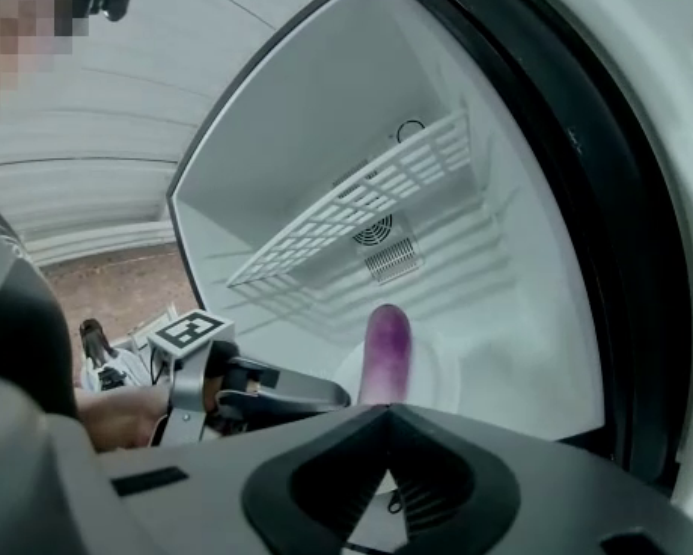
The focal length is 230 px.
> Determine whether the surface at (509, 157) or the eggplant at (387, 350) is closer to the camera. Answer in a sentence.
Looking at the surface at (509, 157) and the eggplant at (387, 350), the camera sits closer to the surface at (509, 157).
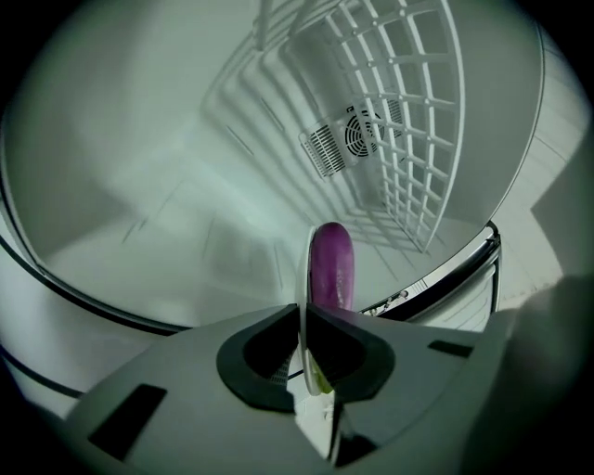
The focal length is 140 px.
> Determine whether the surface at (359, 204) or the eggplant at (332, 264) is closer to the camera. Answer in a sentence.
Looking at the surface at (359, 204) and the eggplant at (332, 264), the camera sits closer to the eggplant at (332, 264).
